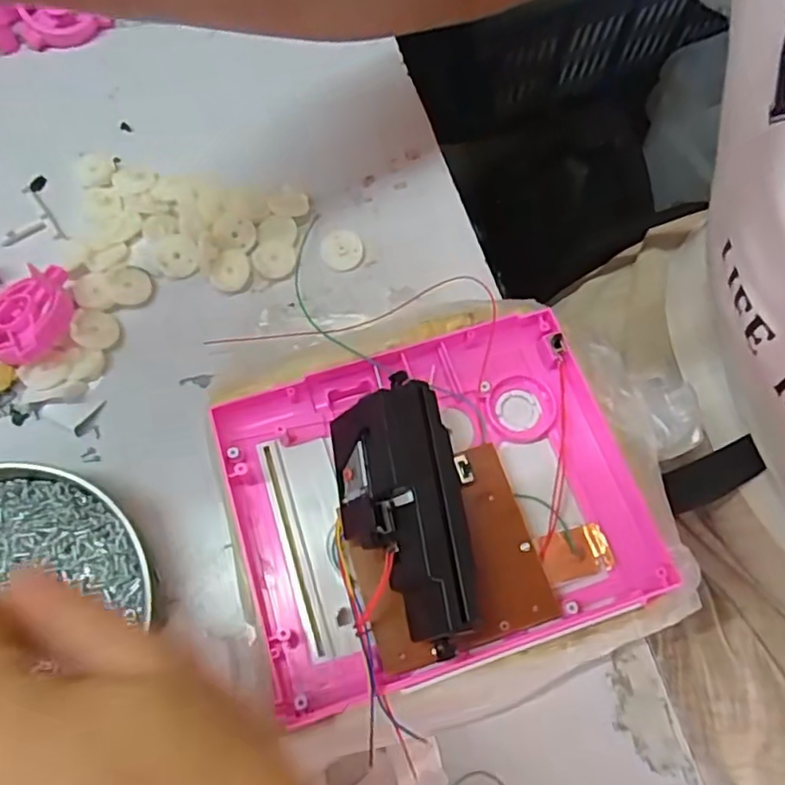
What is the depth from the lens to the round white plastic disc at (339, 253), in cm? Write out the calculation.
Edge pixels: (319, 250), (364, 250)
Actual span across the view ≈ 2.6 cm
Apparent span = 364 - 319 = 45 px
Focal length ≈ 630 px
Distance = focal length * actual span / apparent span = 630 * 2.6 / 45 = 36.4 cm
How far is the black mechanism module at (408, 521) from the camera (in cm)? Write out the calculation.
Edge pixels: (390, 375), (441, 660)
Actual span across the view ≈ 11.0 cm
Apparent span = sqrt((441 - 390)^2 + (660 - 375)^2) = 290 px
Distance = focal length * actual span / apparent span = 630 * 11.0 / 290 = 23.9 cm
